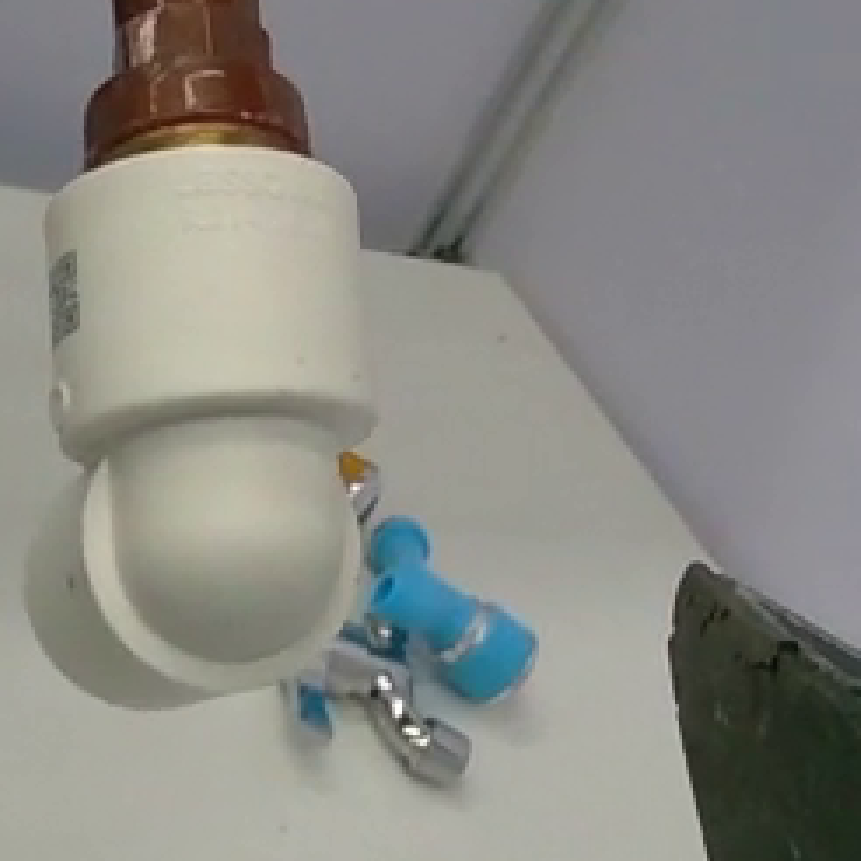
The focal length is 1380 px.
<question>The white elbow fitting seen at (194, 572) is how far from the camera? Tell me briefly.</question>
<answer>Close to 141 millimetres.</answer>
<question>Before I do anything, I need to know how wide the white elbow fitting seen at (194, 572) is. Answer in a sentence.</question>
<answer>I'd estimate 34 millimetres.</answer>
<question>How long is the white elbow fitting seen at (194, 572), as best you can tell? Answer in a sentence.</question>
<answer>It's about 60 millimetres long.</answer>
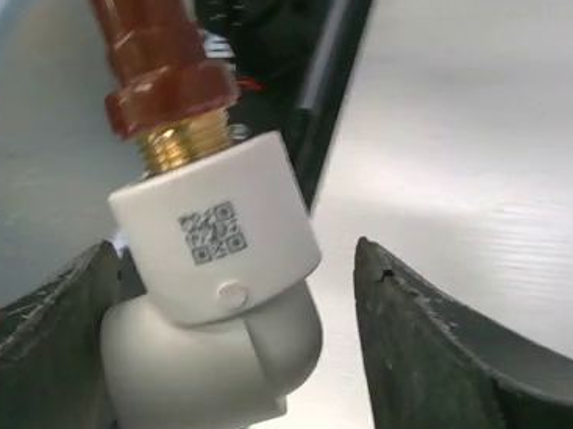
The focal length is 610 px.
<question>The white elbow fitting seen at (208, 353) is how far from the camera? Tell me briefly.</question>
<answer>Close to 118 millimetres.</answer>
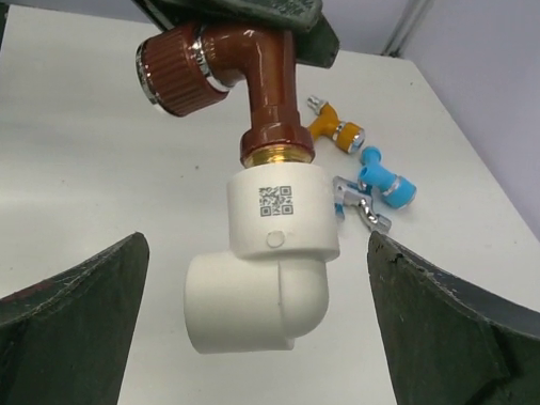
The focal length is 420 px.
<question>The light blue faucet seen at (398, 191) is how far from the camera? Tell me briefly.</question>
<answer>Close to 521 millimetres.</answer>
